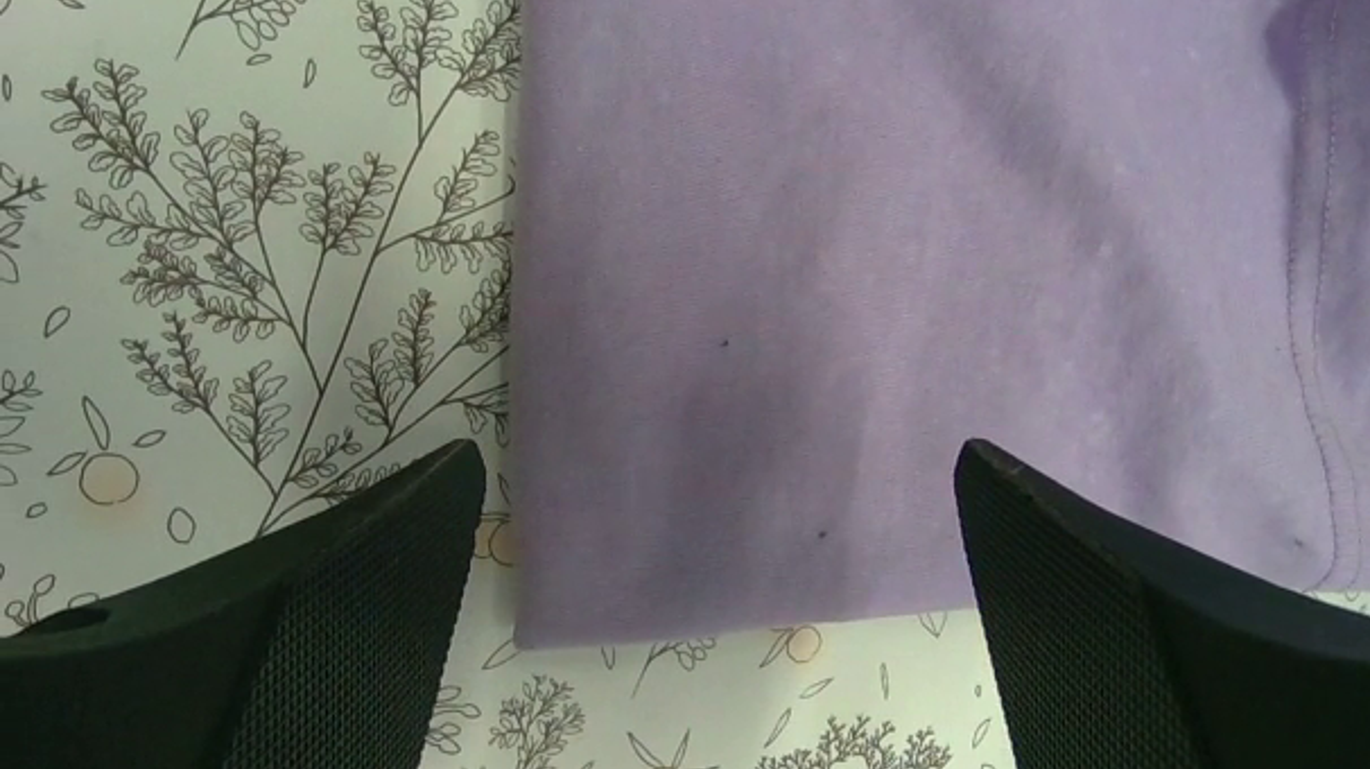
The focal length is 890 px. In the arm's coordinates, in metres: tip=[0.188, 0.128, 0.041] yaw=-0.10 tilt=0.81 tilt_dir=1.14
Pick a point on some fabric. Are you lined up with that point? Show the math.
Fabric: pixel (952, 118)
Going straight down, the gripper lands at: (685, 436)
Offset right in the image: about 0.054 m
Offset up in the image: about 0.060 m
Image right, in the arm's axes = (cos(yaw), sin(yaw)) = (cos(-0.10), sin(-0.10)) = (0.995, -0.100)
Image up, in the arm's axes = (-sin(yaw), cos(yaw)) = (0.100, 0.995)
Move = offset right * image right + offset up * image up = 0.054 * (0.995, -0.100) + 0.060 * (0.100, 0.995) = (0.060, 0.054) m
Goal = tip + move = (0.188, 0.128) + (0.060, 0.054) = (0.248, 0.182) m
Distance to move = sqrt(0.060^2 + 0.054^2) = 0.081 m
Lined up (within 0.02 m)? 0.081 >= 0.02, so no
